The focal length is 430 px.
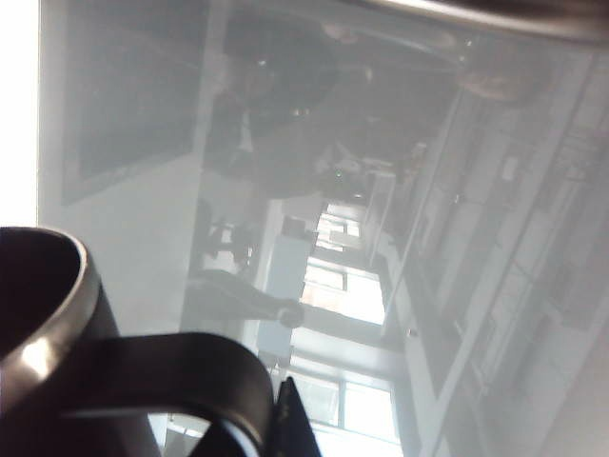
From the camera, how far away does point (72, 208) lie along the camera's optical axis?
36.3cm

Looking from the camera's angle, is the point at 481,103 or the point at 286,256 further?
the point at 286,256

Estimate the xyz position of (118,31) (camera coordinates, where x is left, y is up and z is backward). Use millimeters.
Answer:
(136, 139, -310)

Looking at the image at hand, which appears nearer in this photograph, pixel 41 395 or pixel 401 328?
pixel 41 395

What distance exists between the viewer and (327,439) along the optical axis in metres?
0.424

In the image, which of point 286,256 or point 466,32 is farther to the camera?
point 286,256

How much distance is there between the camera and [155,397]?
0.070 metres

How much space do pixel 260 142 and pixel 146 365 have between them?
0.269m

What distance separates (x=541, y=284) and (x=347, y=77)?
218 millimetres

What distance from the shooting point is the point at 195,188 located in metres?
0.348

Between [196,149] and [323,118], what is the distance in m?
0.101

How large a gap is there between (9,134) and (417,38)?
11.87 inches

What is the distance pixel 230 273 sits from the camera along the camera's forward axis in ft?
1.225

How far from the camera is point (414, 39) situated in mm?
292

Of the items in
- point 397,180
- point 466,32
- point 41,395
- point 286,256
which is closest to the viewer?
point 41,395

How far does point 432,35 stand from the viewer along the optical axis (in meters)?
0.290

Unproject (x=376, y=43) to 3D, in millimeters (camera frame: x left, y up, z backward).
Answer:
(-45, 125, -296)

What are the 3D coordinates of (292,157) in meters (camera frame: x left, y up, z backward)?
(0.013, 0.053, -0.330)

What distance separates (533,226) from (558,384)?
0.483ft

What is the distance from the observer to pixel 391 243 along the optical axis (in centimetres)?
34.5

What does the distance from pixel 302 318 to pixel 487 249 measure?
0.538 feet

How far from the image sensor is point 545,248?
331 millimetres

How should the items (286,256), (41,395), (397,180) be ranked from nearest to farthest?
(41,395), (397,180), (286,256)
